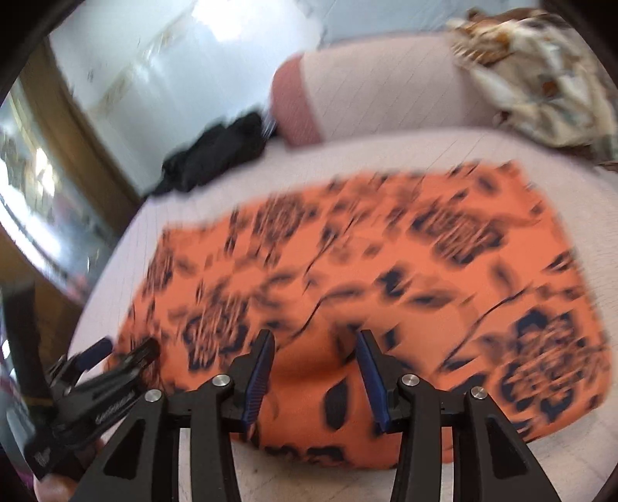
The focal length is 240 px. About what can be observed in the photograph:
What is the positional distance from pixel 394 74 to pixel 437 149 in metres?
0.176

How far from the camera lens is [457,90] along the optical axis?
10.84 inches

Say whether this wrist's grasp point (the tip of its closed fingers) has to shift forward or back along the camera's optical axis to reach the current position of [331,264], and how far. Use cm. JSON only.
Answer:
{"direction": "forward", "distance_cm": 4.4}

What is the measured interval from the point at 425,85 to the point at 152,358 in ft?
1.777

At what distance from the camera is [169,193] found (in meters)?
0.571

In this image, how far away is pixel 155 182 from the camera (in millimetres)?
832

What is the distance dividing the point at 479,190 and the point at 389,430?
21.1 cm

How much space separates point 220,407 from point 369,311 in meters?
0.099

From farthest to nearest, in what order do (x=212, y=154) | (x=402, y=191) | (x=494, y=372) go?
(x=212, y=154) → (x=402, y=191) → (x=494, y=372)

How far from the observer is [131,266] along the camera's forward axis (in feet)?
1.399

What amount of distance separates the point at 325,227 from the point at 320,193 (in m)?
0.059

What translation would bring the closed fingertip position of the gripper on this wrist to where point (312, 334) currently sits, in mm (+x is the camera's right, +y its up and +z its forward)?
(-2, -2, 11)

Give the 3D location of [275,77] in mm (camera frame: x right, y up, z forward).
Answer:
(-84, 432, 396)

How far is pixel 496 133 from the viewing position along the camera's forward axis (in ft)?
0.889

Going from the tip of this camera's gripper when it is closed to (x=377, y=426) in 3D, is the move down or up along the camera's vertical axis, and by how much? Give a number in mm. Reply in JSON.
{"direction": "down", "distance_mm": 41}

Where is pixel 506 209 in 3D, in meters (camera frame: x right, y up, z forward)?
(0.162, 0.052, 0.147)

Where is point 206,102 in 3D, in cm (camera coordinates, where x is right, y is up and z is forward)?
(-35.5, 55.9, 58.7)

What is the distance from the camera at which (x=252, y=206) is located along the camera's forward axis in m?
0.265

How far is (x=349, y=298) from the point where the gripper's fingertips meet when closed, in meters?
0.035

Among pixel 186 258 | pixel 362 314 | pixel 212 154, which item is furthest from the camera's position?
pixel 212 154

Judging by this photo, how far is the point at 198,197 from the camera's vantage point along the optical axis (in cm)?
46.3

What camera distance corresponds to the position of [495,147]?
0.826 ft

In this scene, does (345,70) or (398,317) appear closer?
(398,317)

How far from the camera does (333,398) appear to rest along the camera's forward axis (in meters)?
0.115

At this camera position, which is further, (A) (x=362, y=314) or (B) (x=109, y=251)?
(B) (x=109, y=251)

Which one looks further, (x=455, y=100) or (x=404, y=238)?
(x=455, y=100)

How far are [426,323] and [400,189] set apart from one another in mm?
144
